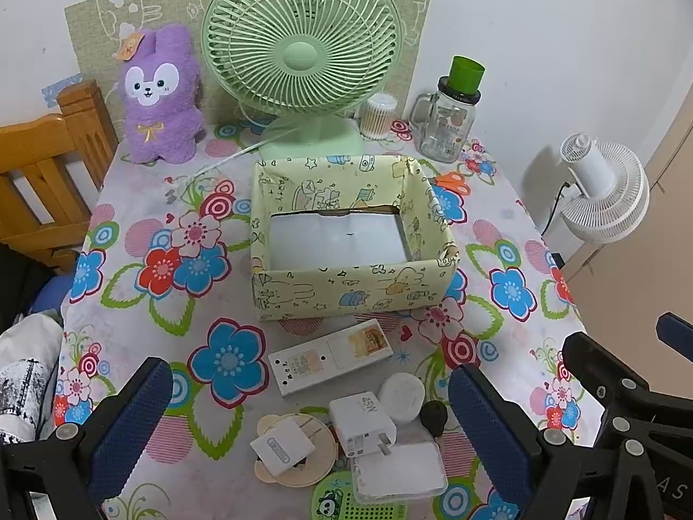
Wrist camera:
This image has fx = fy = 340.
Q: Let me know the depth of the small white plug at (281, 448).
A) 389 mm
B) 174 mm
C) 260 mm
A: C
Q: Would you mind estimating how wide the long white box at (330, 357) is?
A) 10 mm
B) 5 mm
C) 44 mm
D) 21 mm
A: C
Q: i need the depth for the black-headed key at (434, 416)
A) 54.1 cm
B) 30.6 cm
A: B
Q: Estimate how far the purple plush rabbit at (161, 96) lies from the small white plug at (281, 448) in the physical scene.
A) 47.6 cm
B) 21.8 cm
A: A
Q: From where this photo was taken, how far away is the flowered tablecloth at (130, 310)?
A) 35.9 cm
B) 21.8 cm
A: A
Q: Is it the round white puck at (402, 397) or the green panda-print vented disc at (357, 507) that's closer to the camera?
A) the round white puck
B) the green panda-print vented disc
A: B
